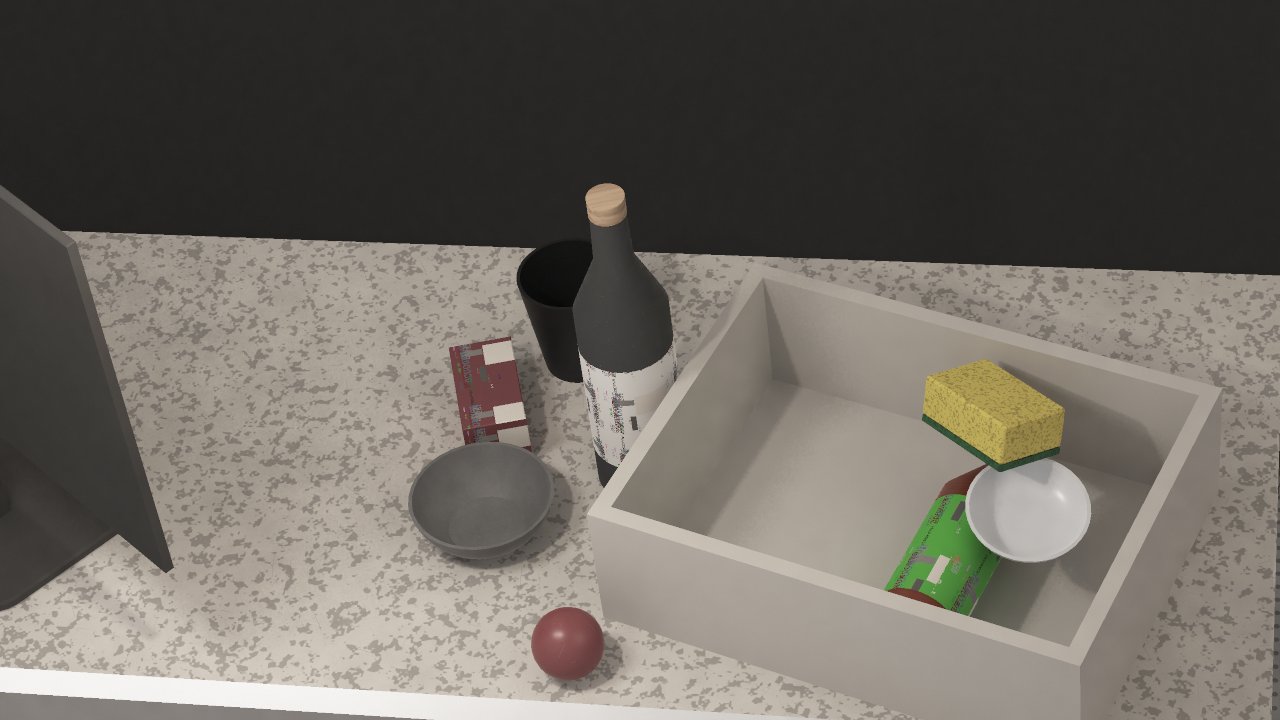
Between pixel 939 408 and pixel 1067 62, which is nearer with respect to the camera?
pixel 939 408

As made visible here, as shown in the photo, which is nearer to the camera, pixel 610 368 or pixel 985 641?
pixel 985 641

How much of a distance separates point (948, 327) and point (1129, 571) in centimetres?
29.1

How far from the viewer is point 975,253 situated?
3.078m

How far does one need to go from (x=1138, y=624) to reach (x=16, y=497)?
36.80 inches

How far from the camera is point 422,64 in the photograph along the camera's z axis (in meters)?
3.020

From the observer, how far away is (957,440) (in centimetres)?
250.4

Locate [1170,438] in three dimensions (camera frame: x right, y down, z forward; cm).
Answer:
(41.7, 6.2, 253.1)

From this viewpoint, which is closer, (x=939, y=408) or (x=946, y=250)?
(x=939, y=408)

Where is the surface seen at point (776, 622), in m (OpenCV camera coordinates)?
(0.103, 0.199, 2.439)

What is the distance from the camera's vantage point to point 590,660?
97.20 inches

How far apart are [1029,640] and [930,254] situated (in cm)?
82.1

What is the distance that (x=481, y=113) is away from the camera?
3.052m

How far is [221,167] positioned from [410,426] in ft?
1.807

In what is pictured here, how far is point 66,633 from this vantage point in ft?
8.482

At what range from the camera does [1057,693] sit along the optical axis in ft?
7.670

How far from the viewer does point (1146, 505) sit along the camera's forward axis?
2407 millimetres
